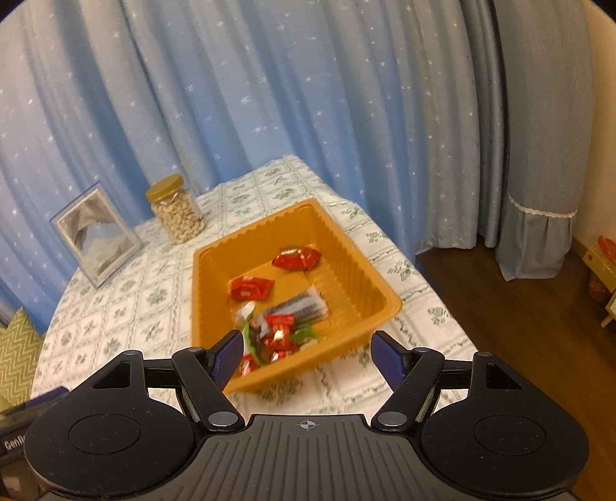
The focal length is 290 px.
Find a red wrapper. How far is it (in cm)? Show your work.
Pixel: (293, 259)
Endpoints: (273, 259), (319, 258)
Span in pixels = √((319 − 273)² + (259 − 258)²) = 46 px
Real span ≈ 6.7 cm
Distance from the camera = focal length × real span ÷ span in pixels = 290 × 6.7 ÷ 46 = 42.2 cm
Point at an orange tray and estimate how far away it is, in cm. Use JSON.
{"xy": [360, 300], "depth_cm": 32.5}
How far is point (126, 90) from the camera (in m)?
0.578
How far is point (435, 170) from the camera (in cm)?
112.8
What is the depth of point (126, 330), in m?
0.446
